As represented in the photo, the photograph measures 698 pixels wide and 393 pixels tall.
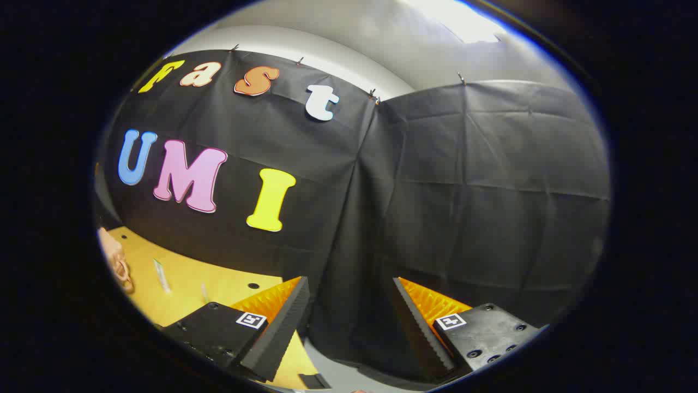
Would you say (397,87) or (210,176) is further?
(397,87)

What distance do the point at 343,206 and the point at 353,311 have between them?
759 millimetres

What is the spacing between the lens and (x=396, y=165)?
3.061 ft

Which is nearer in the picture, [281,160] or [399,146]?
[281,160]

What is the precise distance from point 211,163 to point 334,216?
623 mm

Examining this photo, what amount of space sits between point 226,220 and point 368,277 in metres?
0.801

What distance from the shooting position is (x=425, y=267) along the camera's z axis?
711 mm

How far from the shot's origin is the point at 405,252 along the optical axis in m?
0.800

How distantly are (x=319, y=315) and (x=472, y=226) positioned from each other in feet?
3.086

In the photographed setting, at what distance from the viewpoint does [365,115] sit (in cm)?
87.4

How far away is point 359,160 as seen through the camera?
85.0 cm

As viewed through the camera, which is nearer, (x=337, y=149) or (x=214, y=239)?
(x=214, y=239)

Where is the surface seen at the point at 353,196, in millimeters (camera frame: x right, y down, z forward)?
(15, -27, 854)

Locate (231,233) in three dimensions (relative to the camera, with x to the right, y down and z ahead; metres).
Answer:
(-0.497, 0.152, 0.599)

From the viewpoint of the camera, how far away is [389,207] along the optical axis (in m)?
0.908

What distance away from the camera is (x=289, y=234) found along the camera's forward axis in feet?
2.371

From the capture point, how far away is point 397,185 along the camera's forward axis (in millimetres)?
916
